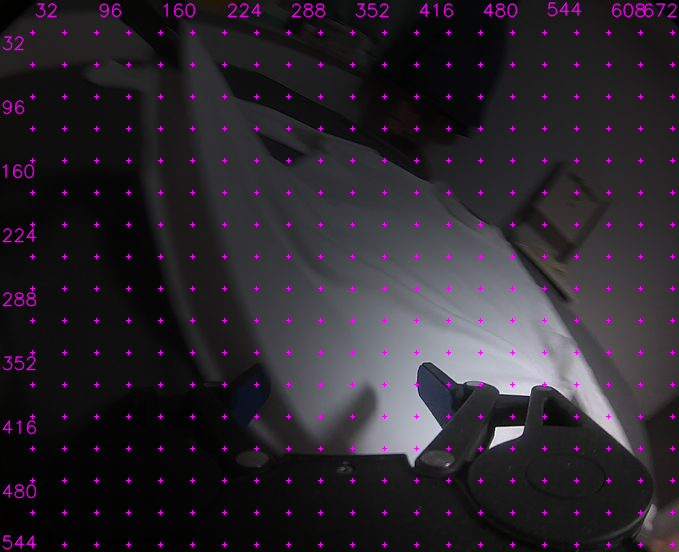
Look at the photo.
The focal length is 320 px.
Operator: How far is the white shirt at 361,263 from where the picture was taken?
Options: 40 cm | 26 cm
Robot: 26 cm
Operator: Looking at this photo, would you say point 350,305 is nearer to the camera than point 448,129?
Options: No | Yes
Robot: Yes
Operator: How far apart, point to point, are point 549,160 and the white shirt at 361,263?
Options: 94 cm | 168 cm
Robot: 168 cm
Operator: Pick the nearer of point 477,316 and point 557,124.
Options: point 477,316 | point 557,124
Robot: point 477,316
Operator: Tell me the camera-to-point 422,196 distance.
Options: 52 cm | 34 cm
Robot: 52 cm
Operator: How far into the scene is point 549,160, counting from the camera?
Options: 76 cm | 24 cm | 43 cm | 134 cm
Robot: 134 cm
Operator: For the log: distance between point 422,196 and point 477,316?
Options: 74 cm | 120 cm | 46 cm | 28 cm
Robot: 28 cm
